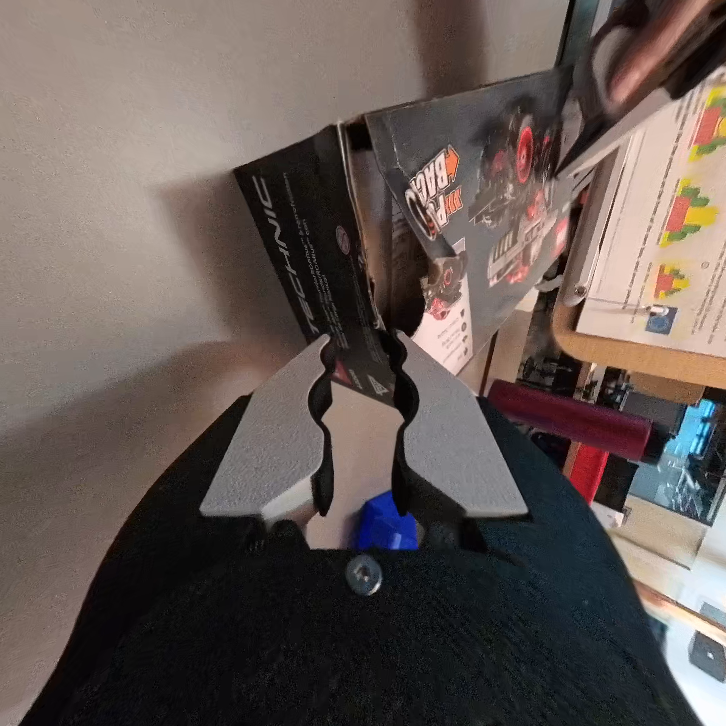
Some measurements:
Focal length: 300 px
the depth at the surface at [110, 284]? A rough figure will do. 13 cm
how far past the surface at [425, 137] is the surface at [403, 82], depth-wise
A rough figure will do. 10 cm
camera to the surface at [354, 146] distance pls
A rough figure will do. 11 cm
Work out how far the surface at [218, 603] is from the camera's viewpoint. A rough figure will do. 5 cm
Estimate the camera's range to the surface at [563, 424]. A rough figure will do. 44 cm
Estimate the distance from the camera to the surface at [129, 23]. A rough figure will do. 12 cm
